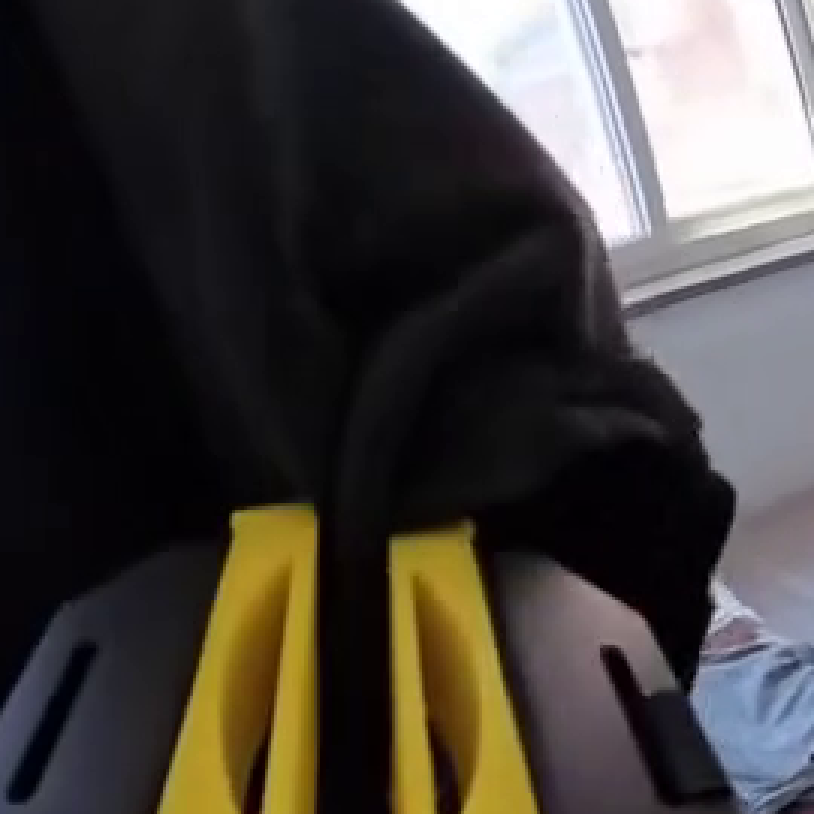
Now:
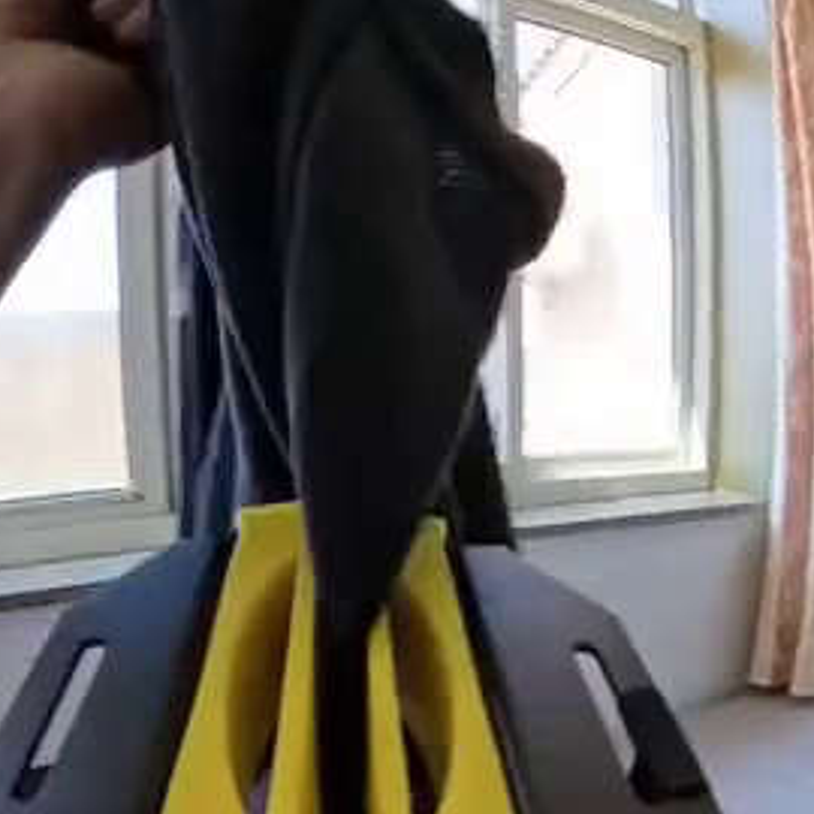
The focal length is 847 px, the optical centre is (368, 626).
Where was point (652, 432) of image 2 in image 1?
[800, 169]
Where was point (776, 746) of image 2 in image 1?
out of view
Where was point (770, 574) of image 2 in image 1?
out of view
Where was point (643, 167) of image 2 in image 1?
out of view
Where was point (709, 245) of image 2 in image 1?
out of view
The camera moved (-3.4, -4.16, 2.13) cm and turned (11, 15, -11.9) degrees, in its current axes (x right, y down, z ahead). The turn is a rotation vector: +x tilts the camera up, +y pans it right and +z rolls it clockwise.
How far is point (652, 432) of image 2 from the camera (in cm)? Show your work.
Same point in image 1: (800, 169)
Lens distortion: too large to triangulate
Depth ≈ 229.3 cm
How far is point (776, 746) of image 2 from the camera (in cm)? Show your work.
Same point in image 1: out of view, so can't triangulate
Depth ≈ 180.0 cm
